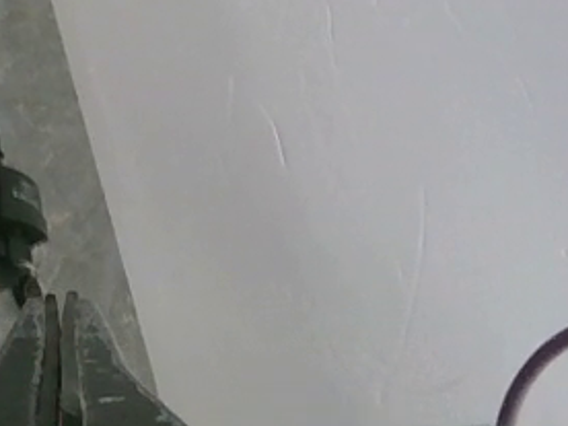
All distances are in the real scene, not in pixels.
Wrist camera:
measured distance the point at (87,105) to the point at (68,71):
4.8 centimeters
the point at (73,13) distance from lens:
90.0 centimeters
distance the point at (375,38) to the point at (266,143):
13.5 centimeters
